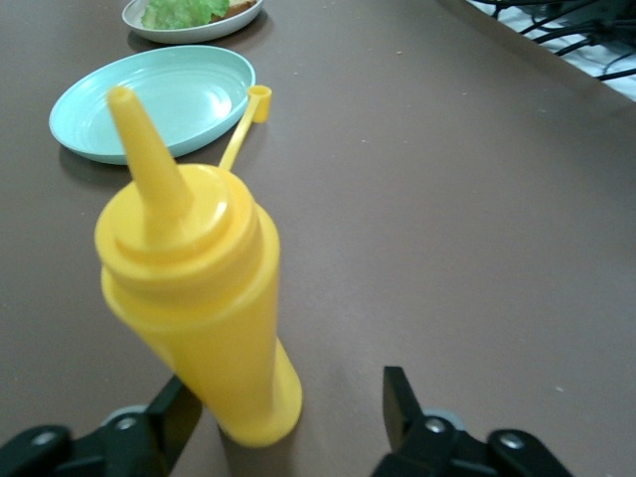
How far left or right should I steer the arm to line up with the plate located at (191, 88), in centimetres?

Roughly 12.9 cm to the left.

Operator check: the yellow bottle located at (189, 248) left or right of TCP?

My answer: left.

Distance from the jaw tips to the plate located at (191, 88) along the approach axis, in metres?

About 0.285 m, forward only.

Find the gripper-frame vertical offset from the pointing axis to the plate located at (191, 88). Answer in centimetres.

Move 19.6 cm up.

